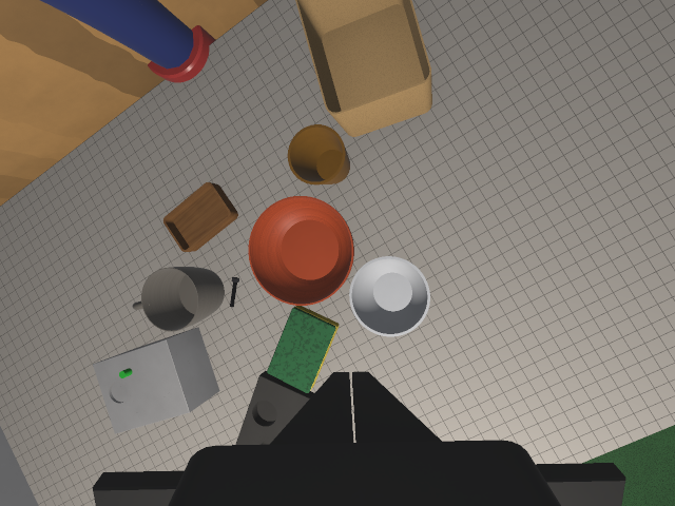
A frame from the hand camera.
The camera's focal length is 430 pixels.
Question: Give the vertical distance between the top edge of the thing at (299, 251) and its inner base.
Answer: 4.1 centimeters

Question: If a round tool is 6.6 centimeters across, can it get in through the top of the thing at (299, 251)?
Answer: Yes

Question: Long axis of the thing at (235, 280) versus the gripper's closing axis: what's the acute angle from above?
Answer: 80 deg

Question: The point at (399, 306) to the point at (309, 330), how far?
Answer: 11.4 centimeters

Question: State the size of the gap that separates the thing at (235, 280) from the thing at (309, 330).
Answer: 8.0 centimeters

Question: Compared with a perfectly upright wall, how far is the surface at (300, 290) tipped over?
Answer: 40 deg

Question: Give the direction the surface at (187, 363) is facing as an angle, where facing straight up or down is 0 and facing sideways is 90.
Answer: 90 deg

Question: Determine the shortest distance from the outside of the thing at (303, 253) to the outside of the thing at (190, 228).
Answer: 4.7 centimeters

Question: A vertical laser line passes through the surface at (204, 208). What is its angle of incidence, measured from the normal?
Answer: 0 deg

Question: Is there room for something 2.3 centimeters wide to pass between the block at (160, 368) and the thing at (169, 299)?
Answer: No

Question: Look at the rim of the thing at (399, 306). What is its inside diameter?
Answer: 8.5 centimeters

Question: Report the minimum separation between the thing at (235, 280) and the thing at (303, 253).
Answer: 4.8 centimeters

